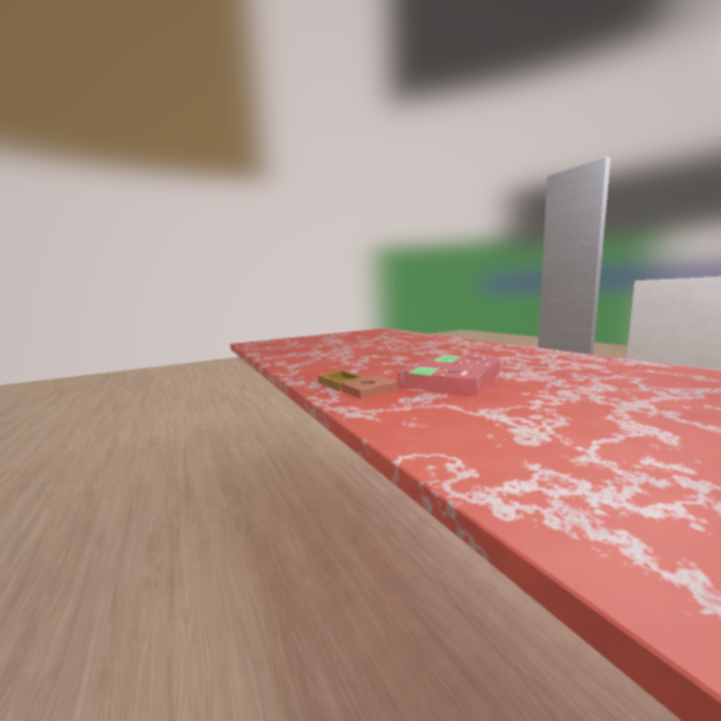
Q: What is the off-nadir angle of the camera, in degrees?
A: 79
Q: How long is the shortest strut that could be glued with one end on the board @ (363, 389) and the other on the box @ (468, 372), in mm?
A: 14
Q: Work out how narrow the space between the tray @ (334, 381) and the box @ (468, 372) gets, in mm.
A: 68
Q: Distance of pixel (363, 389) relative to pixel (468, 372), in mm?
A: 203
